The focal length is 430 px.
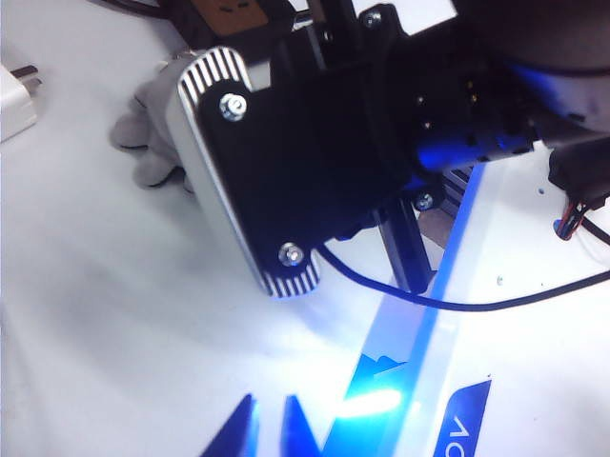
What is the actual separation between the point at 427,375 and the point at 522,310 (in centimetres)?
10.2

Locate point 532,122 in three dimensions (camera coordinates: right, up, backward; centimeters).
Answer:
(7.2, 3.5, -14.3)

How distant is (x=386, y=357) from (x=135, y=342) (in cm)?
15.1

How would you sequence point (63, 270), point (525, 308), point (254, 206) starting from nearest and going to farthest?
point (254, 206), point (63, 270), point (525, 308)

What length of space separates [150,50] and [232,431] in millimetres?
283

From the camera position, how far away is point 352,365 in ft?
0.88

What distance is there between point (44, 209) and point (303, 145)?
0.588ft

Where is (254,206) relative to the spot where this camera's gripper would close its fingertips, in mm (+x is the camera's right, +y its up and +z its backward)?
(-7, 45, -29)

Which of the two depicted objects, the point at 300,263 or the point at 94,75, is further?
the point at 94,75

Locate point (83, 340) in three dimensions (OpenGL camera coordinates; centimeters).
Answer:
(-11.7, -5.6, -22.1)

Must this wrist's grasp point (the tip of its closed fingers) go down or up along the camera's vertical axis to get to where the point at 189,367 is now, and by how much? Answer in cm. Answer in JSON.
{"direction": "down", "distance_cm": 3.7}

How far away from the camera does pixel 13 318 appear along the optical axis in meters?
0.21

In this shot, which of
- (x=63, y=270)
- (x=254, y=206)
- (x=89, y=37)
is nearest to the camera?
(x=254, y=206)

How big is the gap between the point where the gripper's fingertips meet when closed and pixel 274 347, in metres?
0.16

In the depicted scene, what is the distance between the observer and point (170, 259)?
9.89 inches

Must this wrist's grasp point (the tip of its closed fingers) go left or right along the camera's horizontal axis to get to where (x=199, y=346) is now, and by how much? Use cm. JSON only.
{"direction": "left", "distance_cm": 5.4}

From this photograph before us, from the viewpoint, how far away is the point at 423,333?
294 mm

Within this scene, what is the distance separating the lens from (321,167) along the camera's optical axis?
13.4 cm

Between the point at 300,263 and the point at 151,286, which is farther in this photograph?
the point at 151,286

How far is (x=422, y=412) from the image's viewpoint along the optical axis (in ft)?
0.89

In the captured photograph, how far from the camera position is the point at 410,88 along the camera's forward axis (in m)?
0.15

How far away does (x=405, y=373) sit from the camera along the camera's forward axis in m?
0.28

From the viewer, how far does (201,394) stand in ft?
0.76

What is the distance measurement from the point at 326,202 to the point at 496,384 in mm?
232

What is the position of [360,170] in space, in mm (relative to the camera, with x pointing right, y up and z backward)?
(16, 19, -142)

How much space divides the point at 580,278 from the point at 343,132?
320 mm
